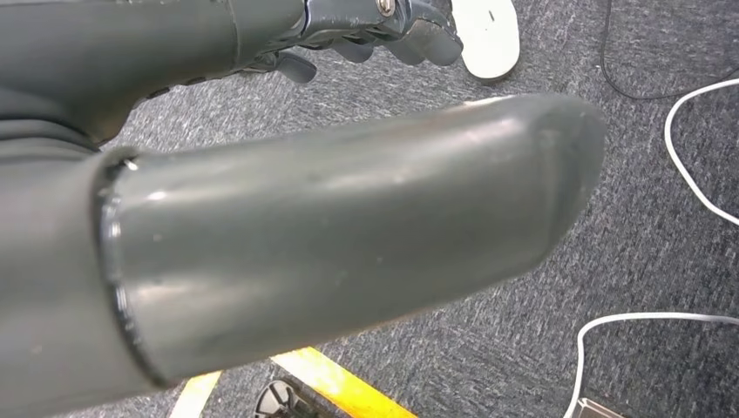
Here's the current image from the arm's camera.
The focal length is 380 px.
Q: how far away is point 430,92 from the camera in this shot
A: about 67.5 cm
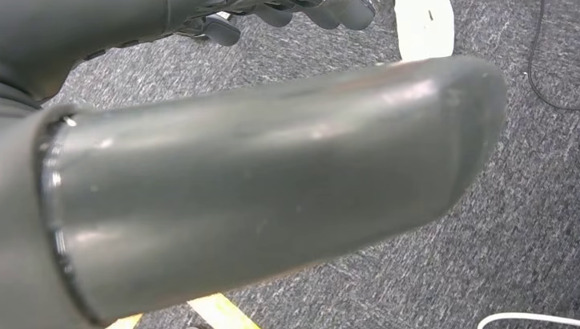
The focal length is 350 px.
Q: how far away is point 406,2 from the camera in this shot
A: about 64.2 cm
